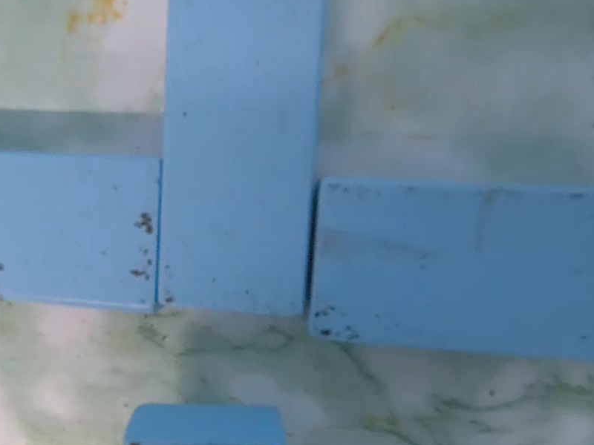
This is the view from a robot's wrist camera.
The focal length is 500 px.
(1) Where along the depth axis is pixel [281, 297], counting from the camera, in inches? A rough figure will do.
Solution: ~4 inches
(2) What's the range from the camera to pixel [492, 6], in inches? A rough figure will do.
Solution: ~5 inches
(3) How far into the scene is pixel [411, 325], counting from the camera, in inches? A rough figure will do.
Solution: ~4 inches
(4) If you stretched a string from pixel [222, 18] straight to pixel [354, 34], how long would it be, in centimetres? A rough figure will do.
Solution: ~3 centimetres
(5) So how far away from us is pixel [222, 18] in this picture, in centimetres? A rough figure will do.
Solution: ~10 centimetres
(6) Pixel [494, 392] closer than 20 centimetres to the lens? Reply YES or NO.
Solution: YES
